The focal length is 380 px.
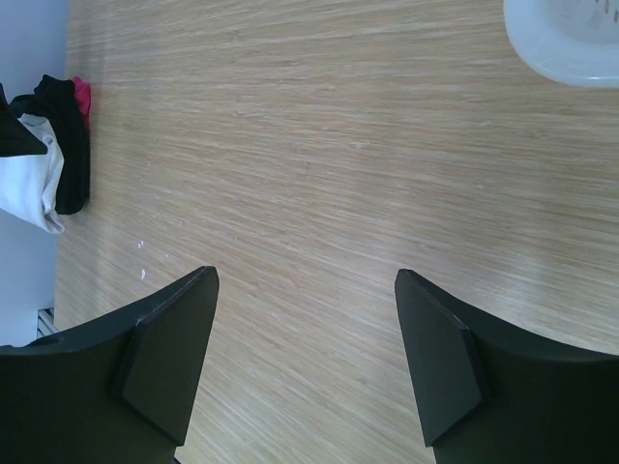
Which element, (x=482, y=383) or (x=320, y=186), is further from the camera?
(x=320, y=186)

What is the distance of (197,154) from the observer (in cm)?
44.8

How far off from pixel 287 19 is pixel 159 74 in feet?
0.746

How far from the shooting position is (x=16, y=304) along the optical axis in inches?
31.49

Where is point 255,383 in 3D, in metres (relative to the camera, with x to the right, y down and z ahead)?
(-0.058, 0.161, 0.400)

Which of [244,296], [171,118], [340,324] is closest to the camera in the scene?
[340,324]

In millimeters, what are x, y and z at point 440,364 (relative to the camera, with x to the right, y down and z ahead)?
(34, 35, 99)

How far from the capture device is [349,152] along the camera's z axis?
0.317 m

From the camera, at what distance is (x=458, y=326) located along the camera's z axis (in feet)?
0.292

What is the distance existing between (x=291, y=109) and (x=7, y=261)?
75.2 centimetres

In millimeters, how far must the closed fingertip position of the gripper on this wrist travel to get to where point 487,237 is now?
159

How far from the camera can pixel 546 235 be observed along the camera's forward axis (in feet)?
0.755

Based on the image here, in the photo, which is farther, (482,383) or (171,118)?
(171,118)

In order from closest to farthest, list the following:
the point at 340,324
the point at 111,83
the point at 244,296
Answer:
the point at 340,324 < the point at 244,296 < the point at 111,83

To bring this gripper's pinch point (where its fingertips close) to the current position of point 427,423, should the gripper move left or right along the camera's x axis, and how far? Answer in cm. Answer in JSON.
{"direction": "right", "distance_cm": 3.7}

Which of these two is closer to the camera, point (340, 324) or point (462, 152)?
point (462, 152)

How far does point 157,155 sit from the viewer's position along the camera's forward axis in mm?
504

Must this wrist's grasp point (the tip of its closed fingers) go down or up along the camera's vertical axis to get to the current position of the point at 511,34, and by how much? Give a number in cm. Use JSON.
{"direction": "up", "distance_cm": 9.5}

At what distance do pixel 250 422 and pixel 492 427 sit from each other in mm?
388

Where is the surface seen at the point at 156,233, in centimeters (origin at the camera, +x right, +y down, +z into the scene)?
(-21.0, 0.2, 51.3)

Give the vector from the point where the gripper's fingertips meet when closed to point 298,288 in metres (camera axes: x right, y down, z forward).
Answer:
(-0.009, 0.036, 0.208)

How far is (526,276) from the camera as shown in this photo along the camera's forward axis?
238 mm

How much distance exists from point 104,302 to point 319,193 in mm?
475

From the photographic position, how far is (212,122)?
16.88 inches

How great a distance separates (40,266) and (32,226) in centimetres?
9.1

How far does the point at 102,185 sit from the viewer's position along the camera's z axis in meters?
0.612
